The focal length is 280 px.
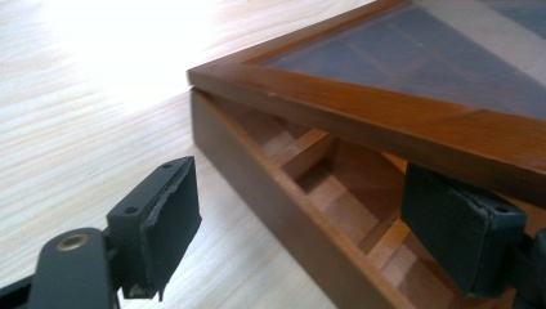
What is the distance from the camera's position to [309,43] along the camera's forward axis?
205 millimetres

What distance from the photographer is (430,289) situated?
16.8 centimetres

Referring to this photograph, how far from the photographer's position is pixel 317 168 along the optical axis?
0.204 m

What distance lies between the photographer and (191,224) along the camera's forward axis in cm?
9.0

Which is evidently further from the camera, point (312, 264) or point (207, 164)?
point (207, 164)

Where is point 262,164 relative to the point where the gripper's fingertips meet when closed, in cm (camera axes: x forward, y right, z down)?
(2.3, -1.5, -0.3)

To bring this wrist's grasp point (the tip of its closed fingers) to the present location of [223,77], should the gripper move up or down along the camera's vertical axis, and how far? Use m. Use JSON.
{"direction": "up", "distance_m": 0.045}

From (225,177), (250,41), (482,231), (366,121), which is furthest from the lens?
(250,41)

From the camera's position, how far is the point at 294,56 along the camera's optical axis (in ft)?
0.630

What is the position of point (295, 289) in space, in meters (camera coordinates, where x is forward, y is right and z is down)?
(0.160, 0.013, 0.077)

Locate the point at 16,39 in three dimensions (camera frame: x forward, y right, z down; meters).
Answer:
(0.223, -0.206, -0.093)

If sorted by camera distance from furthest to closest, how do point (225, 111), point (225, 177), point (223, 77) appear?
1. point (225, 177)
2. point (225, 111)
3. point (223, 77)

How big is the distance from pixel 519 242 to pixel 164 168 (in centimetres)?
9.4

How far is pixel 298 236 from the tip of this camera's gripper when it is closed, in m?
0.053

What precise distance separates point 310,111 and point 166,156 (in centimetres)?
12.9

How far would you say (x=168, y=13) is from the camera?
281 mm

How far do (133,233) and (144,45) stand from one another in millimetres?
232

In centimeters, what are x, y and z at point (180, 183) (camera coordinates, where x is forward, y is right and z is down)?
(8.2, -2.7, 0.8)

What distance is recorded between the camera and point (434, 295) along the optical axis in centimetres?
16.7

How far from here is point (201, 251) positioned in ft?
0.528

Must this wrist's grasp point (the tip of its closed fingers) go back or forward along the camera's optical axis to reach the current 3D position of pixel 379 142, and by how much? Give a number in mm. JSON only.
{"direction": "back", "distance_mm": 32}

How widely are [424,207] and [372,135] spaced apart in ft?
0.087

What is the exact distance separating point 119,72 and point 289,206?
18.4 cm

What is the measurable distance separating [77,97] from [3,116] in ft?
0.144

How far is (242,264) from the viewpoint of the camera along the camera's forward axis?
0.530 ft

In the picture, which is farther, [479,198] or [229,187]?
[229,187]

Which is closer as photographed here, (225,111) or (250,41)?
(225,111)
